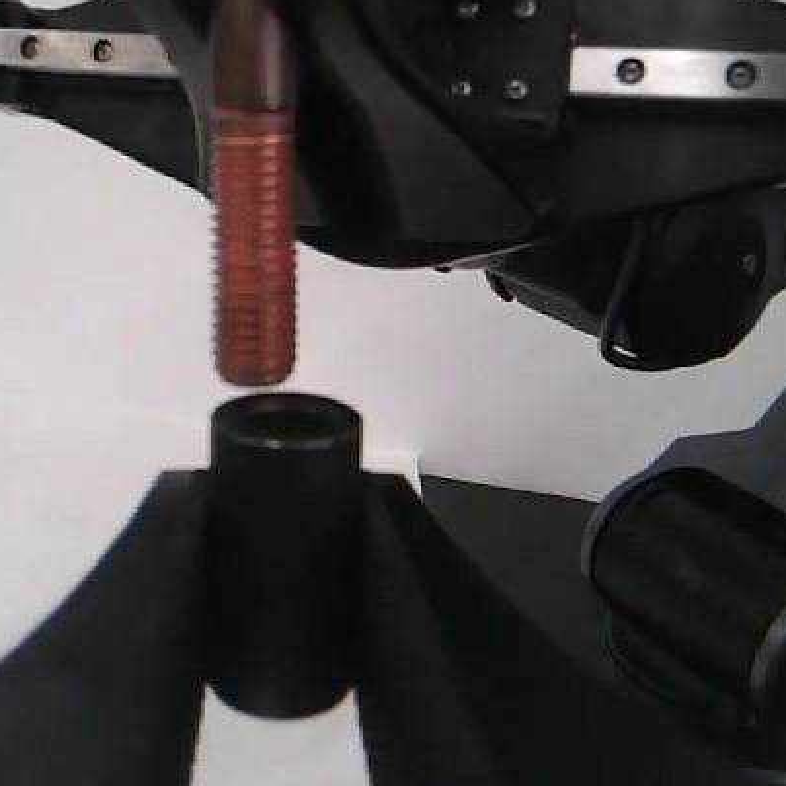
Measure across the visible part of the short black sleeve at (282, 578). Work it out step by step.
Real size ≈ 3.6 cm
Endpoints: (279, 719), (287, 393)
Apparent size = √((287 − 279)² + (719 − 393)²) = 326 px
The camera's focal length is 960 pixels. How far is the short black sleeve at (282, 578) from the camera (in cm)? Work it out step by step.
Depth = focal length × real size ÷ apparent size = 960 × 3.6 ÷ 326 = 10.6 cm
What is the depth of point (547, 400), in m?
0.702
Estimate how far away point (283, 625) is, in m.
0.104
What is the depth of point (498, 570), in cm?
64.4
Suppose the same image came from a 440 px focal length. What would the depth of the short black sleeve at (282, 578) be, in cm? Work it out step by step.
Depth = focal length × real size ÷ apparent size = 440 × 3.6 ÷ 326 = 4.9 cm
